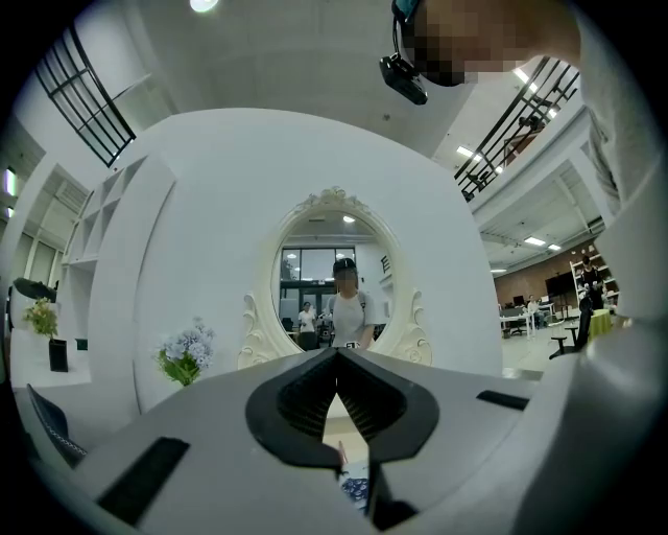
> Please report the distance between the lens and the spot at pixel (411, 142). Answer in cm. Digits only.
314.2
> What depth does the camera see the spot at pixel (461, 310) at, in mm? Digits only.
562
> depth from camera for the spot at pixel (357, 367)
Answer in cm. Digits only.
8.1
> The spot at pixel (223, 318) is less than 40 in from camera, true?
yes
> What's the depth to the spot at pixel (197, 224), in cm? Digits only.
58.6
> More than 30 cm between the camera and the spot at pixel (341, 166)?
yes
